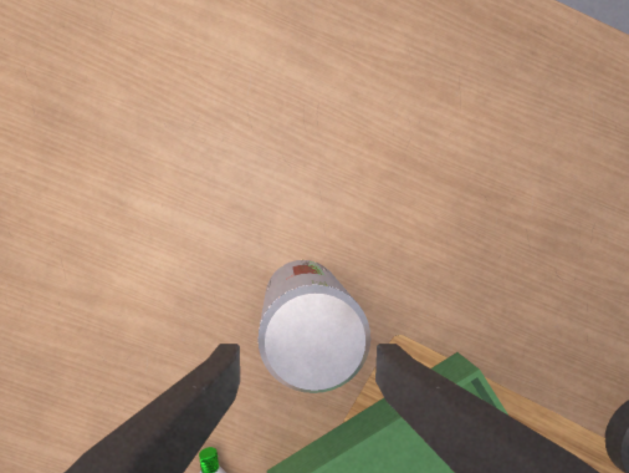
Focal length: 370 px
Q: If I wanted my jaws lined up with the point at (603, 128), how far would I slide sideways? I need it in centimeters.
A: About 25.7 cm to the right.
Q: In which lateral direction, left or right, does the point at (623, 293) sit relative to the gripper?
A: right
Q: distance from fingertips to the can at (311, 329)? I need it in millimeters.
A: 45 mm, roughly.
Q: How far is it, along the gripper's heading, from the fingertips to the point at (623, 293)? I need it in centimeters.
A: 17.1 cm along the approach axis.
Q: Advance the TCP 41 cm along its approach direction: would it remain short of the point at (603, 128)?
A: No
